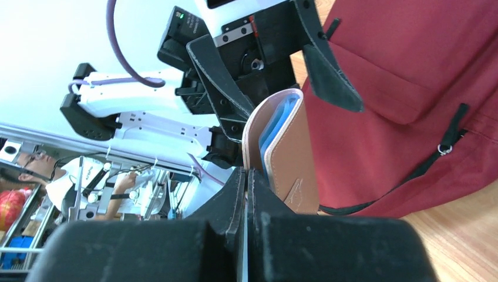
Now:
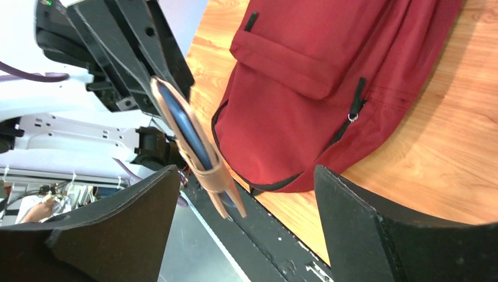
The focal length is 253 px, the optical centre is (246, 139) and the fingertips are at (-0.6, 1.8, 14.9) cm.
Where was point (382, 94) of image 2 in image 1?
[491, 127]
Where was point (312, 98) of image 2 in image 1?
[395, 122]
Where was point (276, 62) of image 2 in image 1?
[356, 77]
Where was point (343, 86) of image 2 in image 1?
[437, 111]
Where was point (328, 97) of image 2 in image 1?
[415, 123]
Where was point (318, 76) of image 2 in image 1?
[404, 97]
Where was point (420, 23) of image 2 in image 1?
out of view
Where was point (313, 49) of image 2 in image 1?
[402, 66]
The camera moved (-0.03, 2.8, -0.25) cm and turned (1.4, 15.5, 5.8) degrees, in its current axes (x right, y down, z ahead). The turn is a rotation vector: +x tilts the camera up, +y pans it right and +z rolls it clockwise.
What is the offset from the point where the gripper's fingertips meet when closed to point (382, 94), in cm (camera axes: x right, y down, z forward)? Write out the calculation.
Same point in image 1: (491, 127)
Lens distortion: small
With the camera's turn undone = (491, 127) rotated by (-1.4, -15.5, -5.8) degrees = (382, 118)
Disparity in y = 118 - 94 = 24 px
Pixels from centre = 118 - 139 = -21 px
Depth = (focal length × move down - pixels from centre × move ahead) / disparity = (253 × 2.8 - (-21) × (-0.25)) / 24 = (708.4 - 5.25) / 24 = 703.15 / 24 = 29.3 cm
Right of the camera ≈ 15.9 cm
Down from the camera ≈ -5.3 cm
From the fingertips = (right, down, depth) - fingertips = (15.9, -5.3, 29.3) - (-0.6, 1.8, 14.9) = (16.5, -7.1, 14.4) cm
Between the fingers? no
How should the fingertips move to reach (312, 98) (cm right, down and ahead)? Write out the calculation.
Same point in image 1: (395, 122)
Lens distortion: small
With the camera's turn undone = (395, 122) rotated by (-1.4, -15.5, -5.8) degrees = (312, 120)
Disparity in y = 120 - 98 = 22 px
Pixels from centre = 120 - 139 = -19 px
Depth = (focal length × move down - pixels from centre × move ahead) / disparity = (253 × 2.8 - (-19) × (-0.25)) / 22 = (708.4 - 4.75) / 22 = 703.65 / 22 = 32.0 cm
Right of the camera = (x - centre x) × depth / focal length = (312 - 246) × 32.0 / 253 = 8.3 cm
Down from the camera = (y - centre y) × depth / focal length = (98 - 139) × 32.0 / 253 = -5.2 cm
From the fingertips = (right, down, depth) - fingertips = (8.3, -5.2, 32.0) - (-0.6, 1.8, 14.9) = (8.9, -7.0, 17.1) cm
Between the fingers? no
